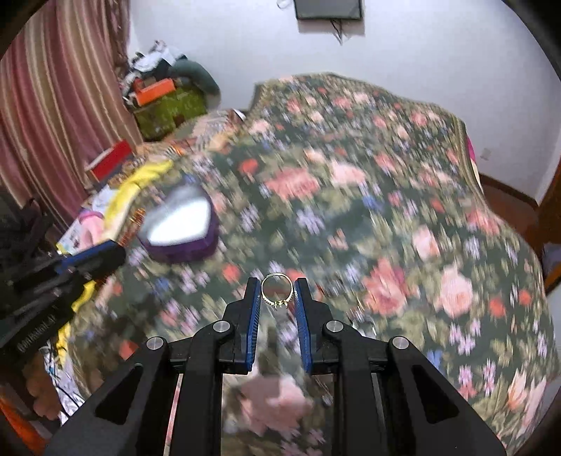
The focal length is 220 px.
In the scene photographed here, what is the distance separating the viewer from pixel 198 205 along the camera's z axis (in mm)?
246

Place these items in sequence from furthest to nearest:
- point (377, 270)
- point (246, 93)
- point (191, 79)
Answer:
1. point (246, 93)
2. point (191, 79)
3. point (377, 270)

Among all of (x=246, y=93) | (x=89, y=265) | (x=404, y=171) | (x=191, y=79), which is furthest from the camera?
(x=246, y=93)

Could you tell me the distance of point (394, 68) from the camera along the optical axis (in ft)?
2.92

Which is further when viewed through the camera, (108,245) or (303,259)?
(303,259)

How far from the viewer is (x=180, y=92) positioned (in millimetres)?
1231

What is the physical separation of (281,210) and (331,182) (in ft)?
0.25

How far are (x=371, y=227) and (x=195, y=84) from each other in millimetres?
1697

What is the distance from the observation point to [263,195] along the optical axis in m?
0.25

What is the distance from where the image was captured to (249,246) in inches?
9.10

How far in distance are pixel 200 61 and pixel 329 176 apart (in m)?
1.71

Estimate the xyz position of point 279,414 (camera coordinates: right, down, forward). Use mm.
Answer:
(4, 136, 119)

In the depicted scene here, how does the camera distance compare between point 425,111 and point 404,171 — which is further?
point 425,111

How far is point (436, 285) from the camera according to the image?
152 mm

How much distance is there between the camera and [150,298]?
0.620 feet

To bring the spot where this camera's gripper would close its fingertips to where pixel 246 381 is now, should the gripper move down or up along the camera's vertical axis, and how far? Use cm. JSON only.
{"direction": "down", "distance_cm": 8.0}

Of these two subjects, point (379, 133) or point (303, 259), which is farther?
point (379, 133)

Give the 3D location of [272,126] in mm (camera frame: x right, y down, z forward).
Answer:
(-1, -274, 517)

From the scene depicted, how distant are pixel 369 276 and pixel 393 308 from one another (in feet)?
0.13

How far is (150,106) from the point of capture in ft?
3.85

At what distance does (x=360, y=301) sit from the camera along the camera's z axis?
0.18 m

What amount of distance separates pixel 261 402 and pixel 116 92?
2012 millimetres

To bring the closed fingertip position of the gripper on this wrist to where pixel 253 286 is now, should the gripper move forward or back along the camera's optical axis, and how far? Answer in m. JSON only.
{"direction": "back", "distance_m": 0.019}

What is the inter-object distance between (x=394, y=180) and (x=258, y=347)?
291mm

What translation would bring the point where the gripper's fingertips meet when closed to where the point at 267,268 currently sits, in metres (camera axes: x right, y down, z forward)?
(-0.007, -0.001, 0.085)

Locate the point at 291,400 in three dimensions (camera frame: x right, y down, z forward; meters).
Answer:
(0.014, 0.127, 0.127)

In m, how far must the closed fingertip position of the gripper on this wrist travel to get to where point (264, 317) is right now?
0.06
